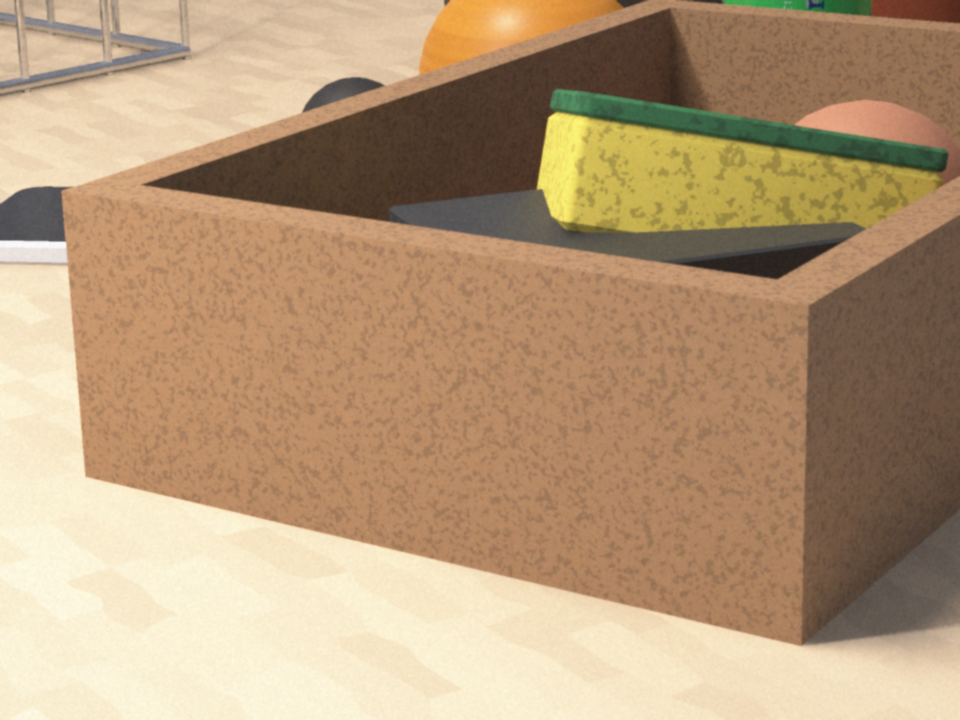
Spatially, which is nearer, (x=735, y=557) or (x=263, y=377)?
(x=735, y=557)

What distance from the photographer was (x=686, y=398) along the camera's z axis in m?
0.494

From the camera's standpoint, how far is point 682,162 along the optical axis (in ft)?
1.909

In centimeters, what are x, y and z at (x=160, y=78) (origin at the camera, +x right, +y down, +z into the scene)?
(-14.6, -12.9, 107.9)

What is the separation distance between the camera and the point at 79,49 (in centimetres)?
115.1

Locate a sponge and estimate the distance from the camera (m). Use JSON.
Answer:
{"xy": [717, 169], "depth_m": 0.583}

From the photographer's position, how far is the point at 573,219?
0.581 m

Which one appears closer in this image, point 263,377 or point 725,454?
point 725,454

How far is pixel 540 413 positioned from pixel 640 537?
0.035 m

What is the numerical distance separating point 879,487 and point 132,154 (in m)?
0.487

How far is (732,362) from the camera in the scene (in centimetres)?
48.5

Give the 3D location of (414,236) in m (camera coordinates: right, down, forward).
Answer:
(-0.015, -0.028, 0.528)

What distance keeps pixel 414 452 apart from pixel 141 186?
10.1 cm

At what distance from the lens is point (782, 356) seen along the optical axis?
0.478 m

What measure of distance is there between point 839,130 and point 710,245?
4.27 inches

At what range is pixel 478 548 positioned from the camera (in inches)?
21.10

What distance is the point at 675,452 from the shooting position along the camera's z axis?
1.638ft

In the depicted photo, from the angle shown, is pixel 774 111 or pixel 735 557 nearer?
pixel 735 557
